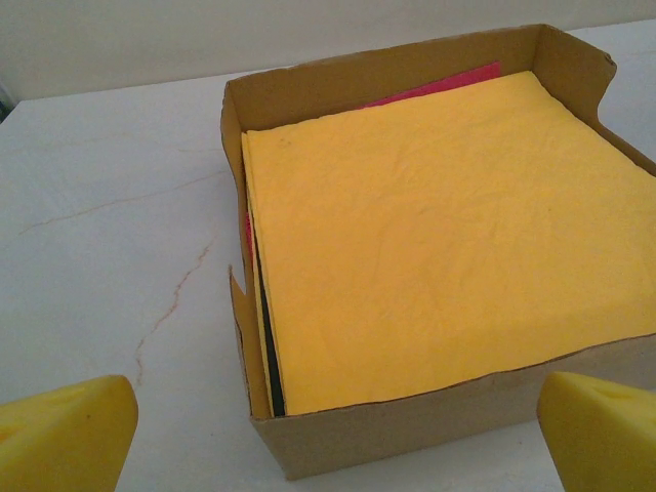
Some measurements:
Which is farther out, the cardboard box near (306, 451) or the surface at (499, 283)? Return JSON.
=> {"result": "surface at (499, 283)"}
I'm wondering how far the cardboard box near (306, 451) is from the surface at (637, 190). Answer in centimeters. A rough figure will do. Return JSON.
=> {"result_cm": 20}
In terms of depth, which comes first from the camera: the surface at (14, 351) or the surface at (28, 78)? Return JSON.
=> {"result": "surface at (14, 351)"}
